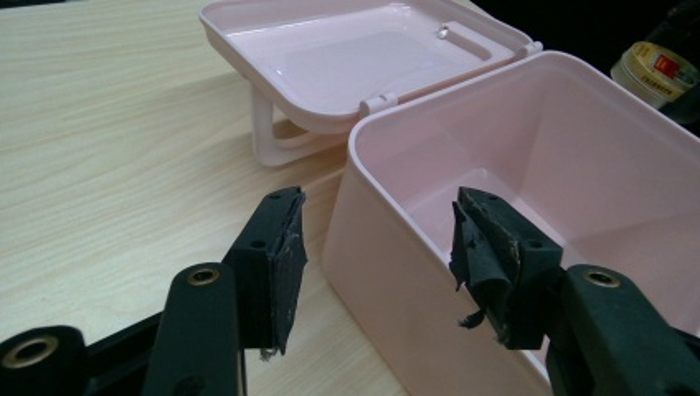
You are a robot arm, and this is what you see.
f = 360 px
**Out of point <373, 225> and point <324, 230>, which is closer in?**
I'd say point <373, 225>.

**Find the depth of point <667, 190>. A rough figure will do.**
Point <667, 190> sits about 245 mm away.

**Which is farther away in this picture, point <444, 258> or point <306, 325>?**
Point <306, 325> is deeper.

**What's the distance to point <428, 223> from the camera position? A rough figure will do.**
305 mm.

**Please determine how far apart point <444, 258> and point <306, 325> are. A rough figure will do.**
Approximately 131 mm.

